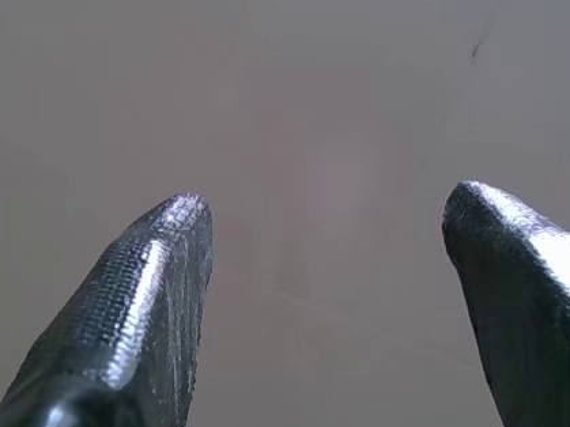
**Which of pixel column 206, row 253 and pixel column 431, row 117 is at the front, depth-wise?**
pixel column 206, row 253

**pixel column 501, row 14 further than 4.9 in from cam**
yes

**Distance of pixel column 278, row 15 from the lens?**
12 in

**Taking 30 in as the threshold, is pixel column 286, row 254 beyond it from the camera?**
no

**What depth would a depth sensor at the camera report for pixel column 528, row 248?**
3 in

